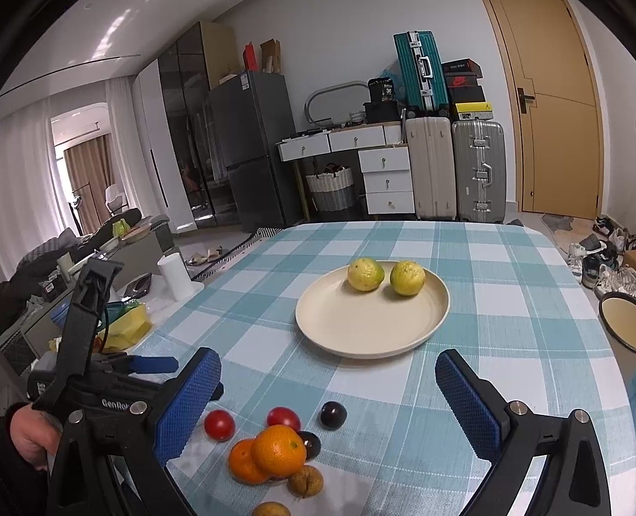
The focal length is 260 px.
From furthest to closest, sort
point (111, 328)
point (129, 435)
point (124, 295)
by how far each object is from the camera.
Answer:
point (124, 295)
point (111, 328)
point (129, 435)

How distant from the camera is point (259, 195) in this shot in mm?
2406

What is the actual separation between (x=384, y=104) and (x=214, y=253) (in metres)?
1.882

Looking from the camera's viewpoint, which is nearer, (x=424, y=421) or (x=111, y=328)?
(x=424, y=421)

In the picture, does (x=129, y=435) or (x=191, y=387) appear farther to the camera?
(x=191, y=387)

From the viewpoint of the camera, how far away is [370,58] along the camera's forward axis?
1.858 meters

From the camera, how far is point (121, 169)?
2.836 m

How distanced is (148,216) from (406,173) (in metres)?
2.152

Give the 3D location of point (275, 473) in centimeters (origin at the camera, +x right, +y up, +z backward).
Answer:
(-3.4, -16.1, -14.7)

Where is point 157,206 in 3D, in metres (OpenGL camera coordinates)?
(-2.362, 0.799, -3.290)

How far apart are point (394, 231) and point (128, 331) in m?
0.732

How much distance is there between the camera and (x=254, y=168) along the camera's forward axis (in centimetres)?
233.4

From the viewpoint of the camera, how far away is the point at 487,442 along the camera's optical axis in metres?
0.054

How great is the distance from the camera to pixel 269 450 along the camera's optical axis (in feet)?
0.499

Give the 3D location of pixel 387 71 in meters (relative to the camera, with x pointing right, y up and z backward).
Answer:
(0.592, 1.689, -1.842)

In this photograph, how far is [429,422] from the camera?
0.635 feet

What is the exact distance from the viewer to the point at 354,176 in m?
2.206

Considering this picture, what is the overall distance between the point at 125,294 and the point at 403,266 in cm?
106.6

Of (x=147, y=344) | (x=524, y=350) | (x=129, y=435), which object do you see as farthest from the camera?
(x=147, y=344)

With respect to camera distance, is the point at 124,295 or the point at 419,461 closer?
the point at 419,461

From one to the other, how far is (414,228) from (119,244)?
1.445m

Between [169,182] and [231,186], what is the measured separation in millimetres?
1230

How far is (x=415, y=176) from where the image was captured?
183.7 cm
